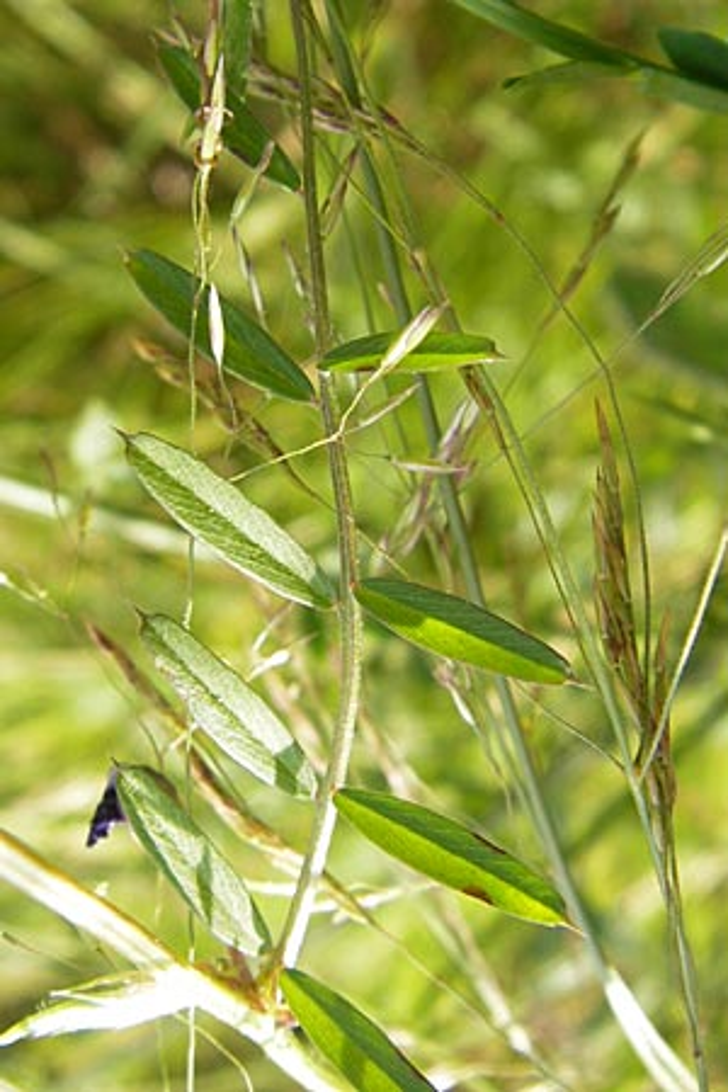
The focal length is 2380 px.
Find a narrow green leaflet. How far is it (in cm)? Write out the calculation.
Location: (452, 855)
Opposite edges: (336, 794), (566, 918)
Apparent size = √((566 - 336)² + (918 - 794)²) = 261 px
Real size ≈ 2.1 cm
Depth = focal length · real size / apparent size = 2380 · 2.1 / 261 = 19.1 cm
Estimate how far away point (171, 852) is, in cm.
19.4
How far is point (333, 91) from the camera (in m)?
0.21
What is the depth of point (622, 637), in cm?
19.7
